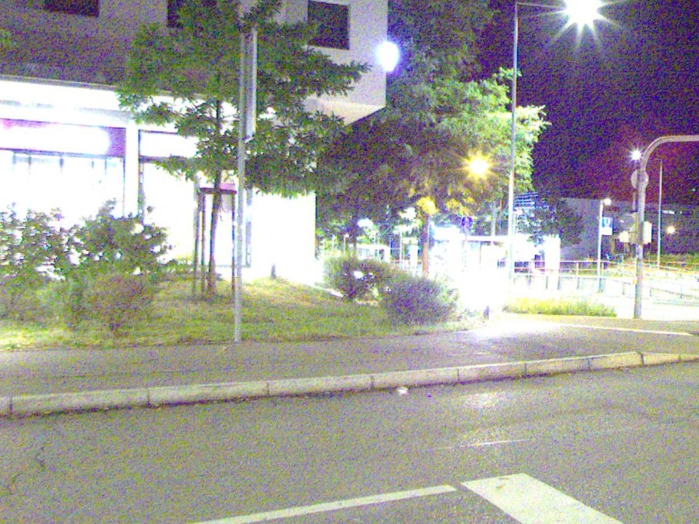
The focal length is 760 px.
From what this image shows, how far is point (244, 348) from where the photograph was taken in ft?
29.9

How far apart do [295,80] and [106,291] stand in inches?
262

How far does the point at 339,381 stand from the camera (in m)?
7.92

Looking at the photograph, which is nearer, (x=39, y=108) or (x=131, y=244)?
(x=131, y=244)

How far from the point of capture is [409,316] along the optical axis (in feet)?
39.2

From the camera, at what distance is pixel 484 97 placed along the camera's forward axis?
3047cm

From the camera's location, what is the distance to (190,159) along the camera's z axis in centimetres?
1382

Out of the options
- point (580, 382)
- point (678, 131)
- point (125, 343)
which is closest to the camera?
point (580, 382)

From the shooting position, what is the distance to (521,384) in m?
8.04

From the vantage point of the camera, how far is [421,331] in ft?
35.4

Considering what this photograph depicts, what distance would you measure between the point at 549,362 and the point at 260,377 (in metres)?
3.74

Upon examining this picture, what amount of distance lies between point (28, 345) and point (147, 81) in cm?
773

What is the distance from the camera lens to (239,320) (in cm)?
1150

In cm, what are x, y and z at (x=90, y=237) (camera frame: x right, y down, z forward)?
(-369, -35, 1182)

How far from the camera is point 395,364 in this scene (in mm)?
8440

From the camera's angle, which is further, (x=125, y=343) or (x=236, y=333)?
(x=236, y=333)

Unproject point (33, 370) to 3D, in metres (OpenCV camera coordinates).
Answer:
(-2.91, 0.98, 7.74)

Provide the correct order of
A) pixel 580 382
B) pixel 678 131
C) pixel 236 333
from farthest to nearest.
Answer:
pixel 678 131 > pixel 236 333 > pixel 580 382

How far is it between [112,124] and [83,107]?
750 millimetres

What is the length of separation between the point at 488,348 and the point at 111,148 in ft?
45.5

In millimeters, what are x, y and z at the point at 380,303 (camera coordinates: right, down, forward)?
(537, 660, 12504)

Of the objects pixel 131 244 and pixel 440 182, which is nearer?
pixel 131 244

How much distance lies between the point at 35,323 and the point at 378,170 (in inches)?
898
